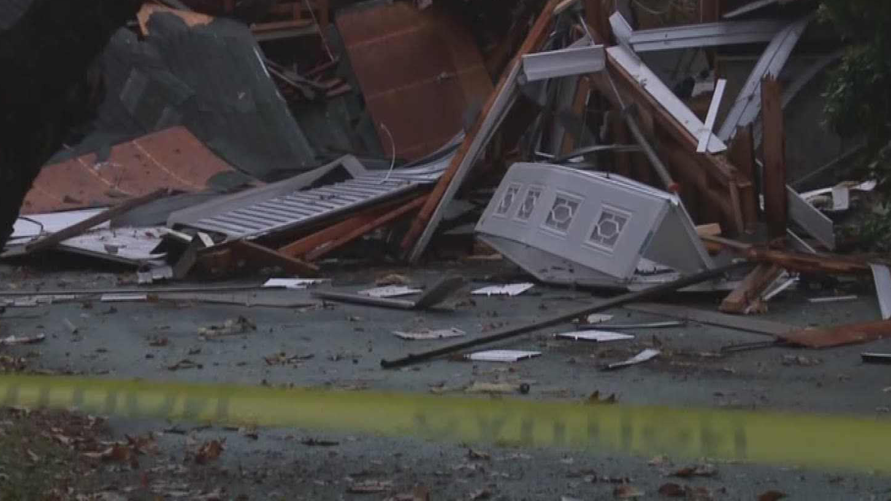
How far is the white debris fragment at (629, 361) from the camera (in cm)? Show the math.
Endpoints: (604, 370), (659, 349)
Real size: about 36.5 cm
Size in the image = sqrt((659 - 604)^2 + (370 - 349)^2) = 59 px
Focal length: about 2670 px
Distance from the camera = focal length * real size / size in the image = 2670 * 36.5 / 59 = 1651.8 cm
